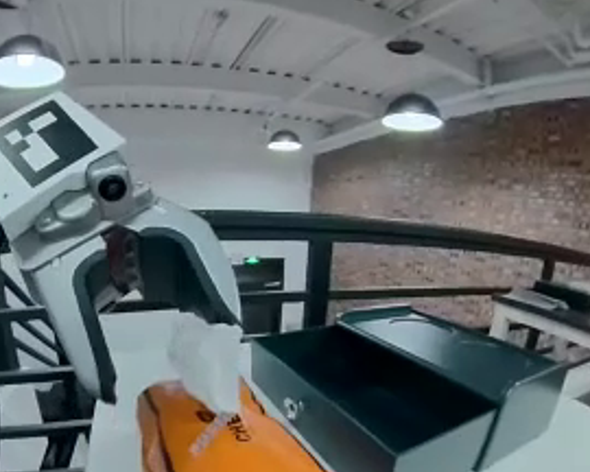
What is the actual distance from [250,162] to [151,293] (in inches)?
230.39

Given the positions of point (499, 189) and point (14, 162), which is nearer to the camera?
point (14, 162)

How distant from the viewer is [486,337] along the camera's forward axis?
0.37m

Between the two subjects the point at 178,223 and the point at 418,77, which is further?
the point at 418,77

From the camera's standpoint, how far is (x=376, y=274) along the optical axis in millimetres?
4963

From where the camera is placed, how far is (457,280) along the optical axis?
3.78 metres

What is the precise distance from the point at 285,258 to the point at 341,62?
3415 millimetres

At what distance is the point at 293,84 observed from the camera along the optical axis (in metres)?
4.66

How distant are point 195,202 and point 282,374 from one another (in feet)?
18.09

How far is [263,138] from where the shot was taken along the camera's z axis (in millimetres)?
5971

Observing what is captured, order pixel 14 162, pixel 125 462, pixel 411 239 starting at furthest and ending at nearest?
pixel 411 239, pixel 125 462, pixel 14 162

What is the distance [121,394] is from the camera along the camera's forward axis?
285mm

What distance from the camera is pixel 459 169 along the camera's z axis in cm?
404.4

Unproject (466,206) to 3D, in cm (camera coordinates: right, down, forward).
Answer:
(197.6, -40.7, 389.8)

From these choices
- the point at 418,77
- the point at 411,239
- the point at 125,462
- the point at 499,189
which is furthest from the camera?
the point at 418,77

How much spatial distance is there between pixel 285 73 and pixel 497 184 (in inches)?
112.32

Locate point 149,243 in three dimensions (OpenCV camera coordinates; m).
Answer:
(-0.094, 0.002, 0.207)

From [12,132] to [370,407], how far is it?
1.308 feet

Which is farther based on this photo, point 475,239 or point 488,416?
point 475,239

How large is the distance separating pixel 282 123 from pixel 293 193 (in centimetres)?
124.9

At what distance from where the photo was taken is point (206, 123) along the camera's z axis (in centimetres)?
552.5

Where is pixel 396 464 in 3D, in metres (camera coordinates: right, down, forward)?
(0.067, 0.129, 0.166)

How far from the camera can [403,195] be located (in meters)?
4.84
